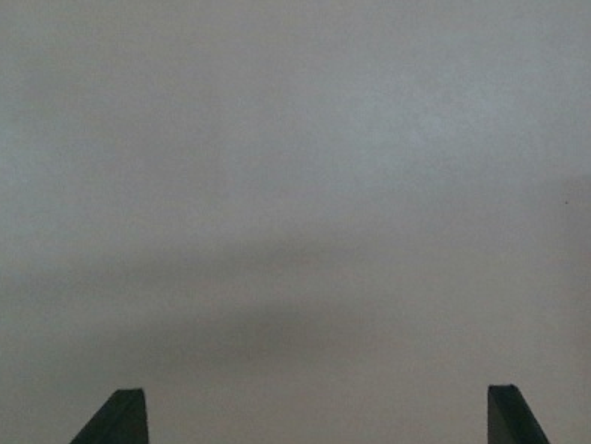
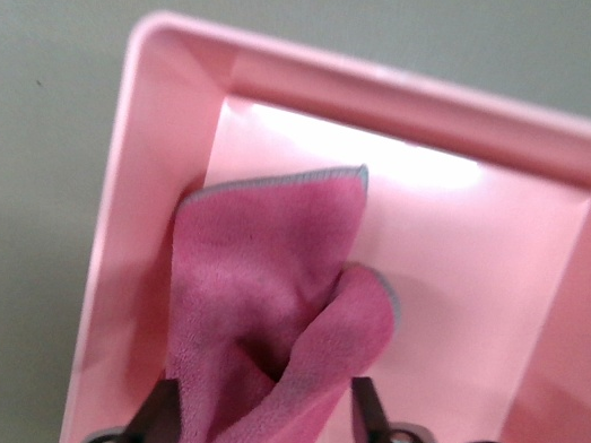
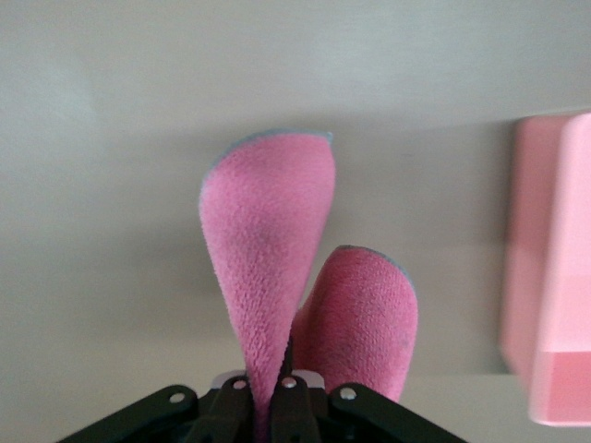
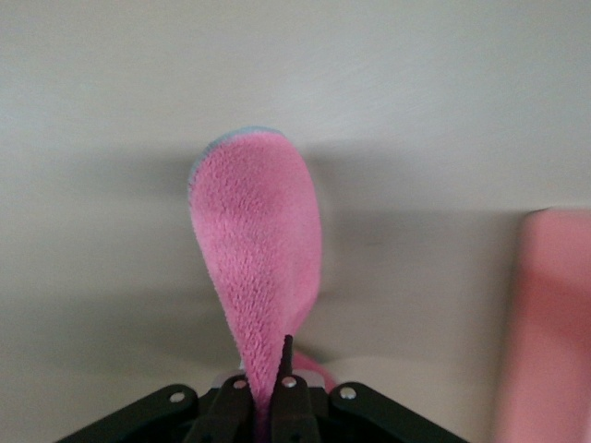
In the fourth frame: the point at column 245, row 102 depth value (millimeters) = 260
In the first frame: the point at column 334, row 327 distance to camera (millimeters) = 620
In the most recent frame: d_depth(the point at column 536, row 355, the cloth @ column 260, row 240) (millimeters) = 120
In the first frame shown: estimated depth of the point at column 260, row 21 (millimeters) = 601
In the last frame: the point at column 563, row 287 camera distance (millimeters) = 231
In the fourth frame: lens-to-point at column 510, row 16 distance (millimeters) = 244
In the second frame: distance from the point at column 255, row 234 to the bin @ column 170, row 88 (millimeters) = 87
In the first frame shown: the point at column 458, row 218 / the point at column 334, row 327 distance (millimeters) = 175
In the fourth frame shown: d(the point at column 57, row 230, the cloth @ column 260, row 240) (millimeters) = 236
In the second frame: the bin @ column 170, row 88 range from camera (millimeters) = 197
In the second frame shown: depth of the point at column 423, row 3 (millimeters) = 248
